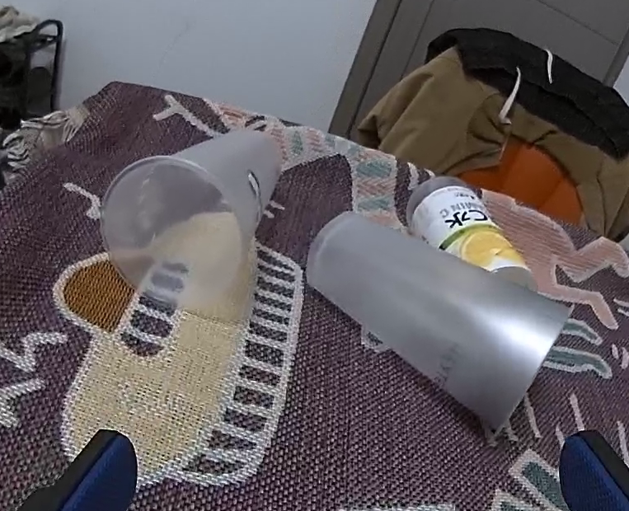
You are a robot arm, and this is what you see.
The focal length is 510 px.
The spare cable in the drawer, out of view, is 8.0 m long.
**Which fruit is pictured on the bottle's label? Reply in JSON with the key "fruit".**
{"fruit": "lemon"}

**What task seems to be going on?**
A gripper seems to be about to pick up or arrange the items lying on the cloth.

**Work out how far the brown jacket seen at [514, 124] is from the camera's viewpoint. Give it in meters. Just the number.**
0.970

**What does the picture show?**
Two translucent cups and a small labelled bottle lie on their sides on a patterned woven cloth, with a brown jacket behind them and dark blue gripper tips at the bottom corners.

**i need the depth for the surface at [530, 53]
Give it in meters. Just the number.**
0.957

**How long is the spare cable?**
The spare cable is 8.0 m long.

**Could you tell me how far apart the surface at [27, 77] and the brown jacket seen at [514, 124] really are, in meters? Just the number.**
1.472

